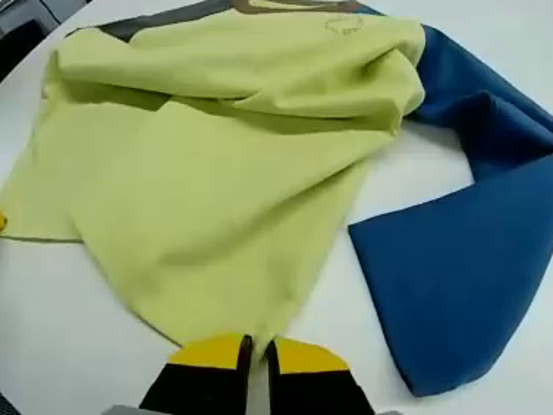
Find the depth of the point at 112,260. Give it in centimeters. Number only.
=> 14.4
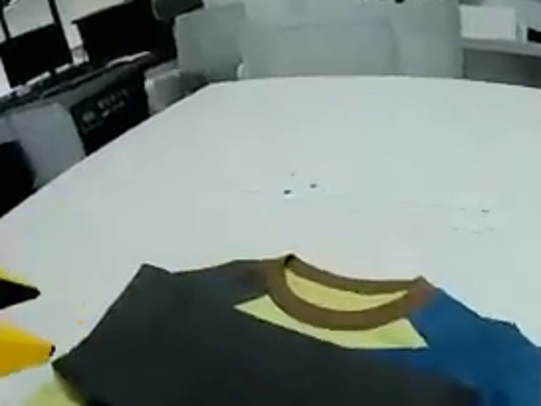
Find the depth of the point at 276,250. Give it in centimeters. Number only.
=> 40.8
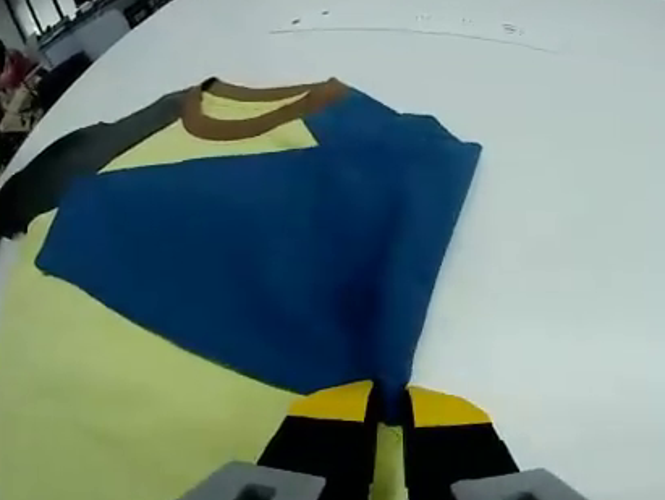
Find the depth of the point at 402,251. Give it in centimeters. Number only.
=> 14.1
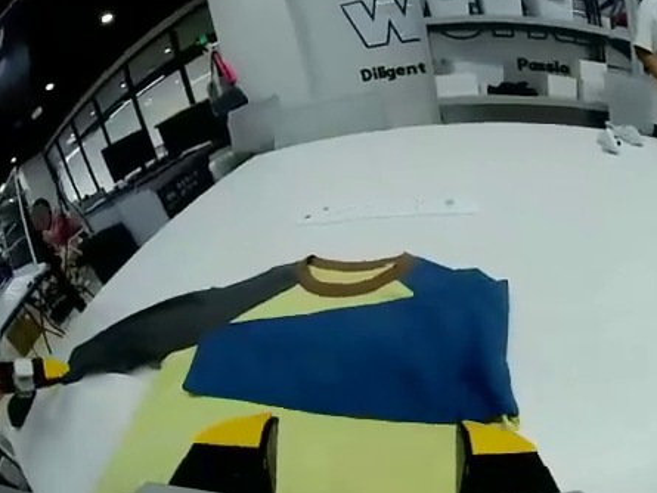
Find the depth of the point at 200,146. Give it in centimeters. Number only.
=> 233.9
